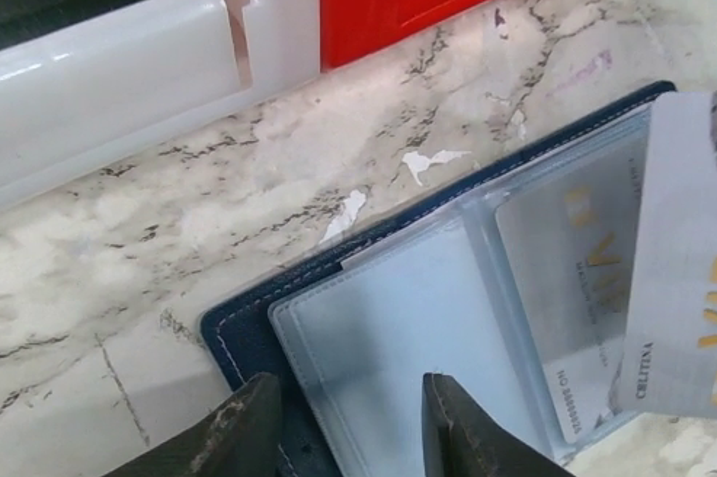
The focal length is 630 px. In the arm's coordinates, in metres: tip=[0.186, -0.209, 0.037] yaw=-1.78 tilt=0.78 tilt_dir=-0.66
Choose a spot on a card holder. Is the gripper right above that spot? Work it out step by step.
Card holder: at (397, 307)
Spot straight below the gripper: (331, 370)
Offset right in the image ~ 0.019 m
Offset up in the image ~ 0.014 m
Image right, in the arm's axes = (cos(yaw), sin(yaw)) = (cos(-1.78), sin(-1.78)) = (-0.208, -0.978)
Image up, in the arm's axes = (-sin(yaw), cos(yaw)) = (0.978, -0.208)
Move = offset right * image right + offset up * image up = 0.019 * (-0.208, -0.978) + 0.014 * (0.978, -0.208) = (0.010, -0.021) m
Goal = tip + move = (0.186, -0.209) + (0.010, -0.021) = (0.196, -0.230) m
Distance to move = sqrt(0.010**2 + (-0.021)**2) = 0.023 m
Lined up (within 0.02 m)? 0.023 >= 0.02, so no
